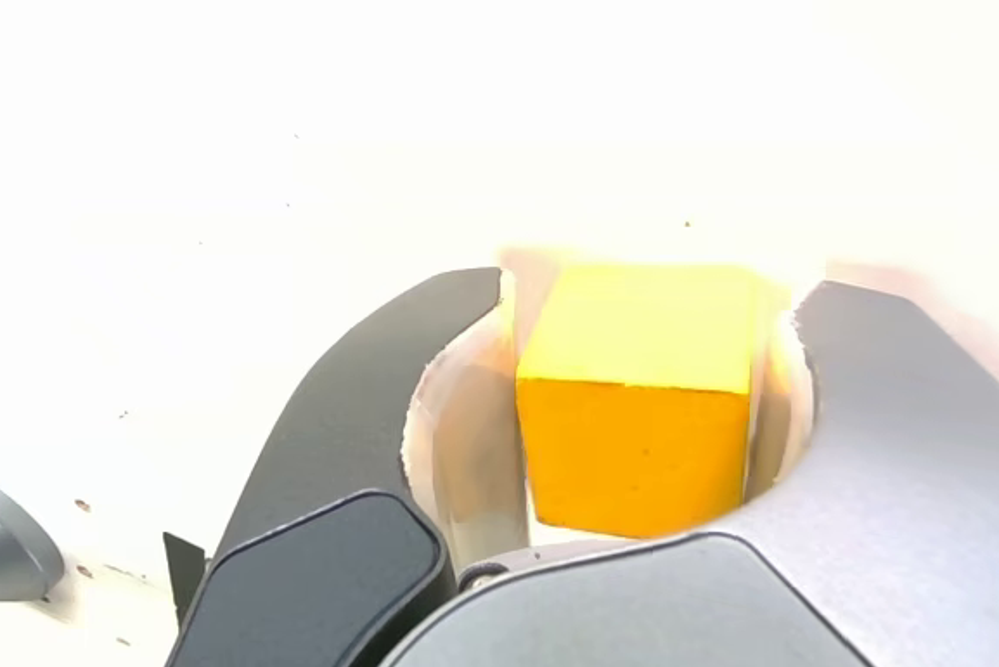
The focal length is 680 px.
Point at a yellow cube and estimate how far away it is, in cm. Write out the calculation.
Location: (636, 368)
Edge pixels: (518, 401), (748, 401)
Apparent size = 748 − 518 = 230 px
Real size ≈ 3.6 cm
Distance from the camera = focal length × real size ÷ apparent size = 680 × 3.6 ÷ 230 = 10.6 cm
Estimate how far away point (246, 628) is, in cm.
6.3
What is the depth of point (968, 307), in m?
0.129
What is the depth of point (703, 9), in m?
0.114
